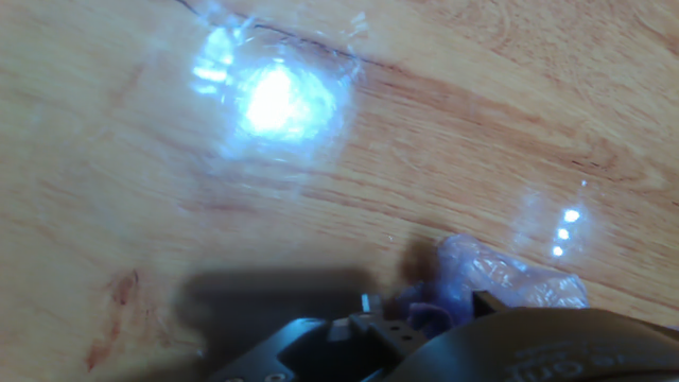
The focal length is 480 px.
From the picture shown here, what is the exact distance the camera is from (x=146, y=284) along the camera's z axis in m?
0.235

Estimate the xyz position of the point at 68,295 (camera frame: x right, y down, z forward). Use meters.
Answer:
(-0.132, 0.049, 0.229)

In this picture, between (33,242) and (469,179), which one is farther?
(469,179)

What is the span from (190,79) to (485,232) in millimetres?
176

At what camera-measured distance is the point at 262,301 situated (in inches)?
9.70

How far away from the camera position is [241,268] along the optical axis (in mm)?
244

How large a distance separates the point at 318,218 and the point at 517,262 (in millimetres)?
114

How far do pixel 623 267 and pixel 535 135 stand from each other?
3.82 inches

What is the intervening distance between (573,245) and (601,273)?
2.5cm

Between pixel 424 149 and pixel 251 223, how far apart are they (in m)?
0.100

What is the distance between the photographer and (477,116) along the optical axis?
266 millimetres

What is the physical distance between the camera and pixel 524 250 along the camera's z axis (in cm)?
27.3

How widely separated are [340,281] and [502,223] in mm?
97

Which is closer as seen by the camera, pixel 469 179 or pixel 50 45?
pixel 50 45

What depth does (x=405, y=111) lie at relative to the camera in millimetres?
258

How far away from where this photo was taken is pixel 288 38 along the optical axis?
0.245 m

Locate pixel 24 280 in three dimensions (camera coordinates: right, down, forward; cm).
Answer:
(-15.0, 4.1, 22.5)

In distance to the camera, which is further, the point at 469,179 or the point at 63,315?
the point at 469,179

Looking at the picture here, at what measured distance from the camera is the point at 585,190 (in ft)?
0.917

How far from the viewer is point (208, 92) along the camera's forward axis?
238mm

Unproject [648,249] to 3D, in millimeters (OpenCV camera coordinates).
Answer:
(181, 34, 289)
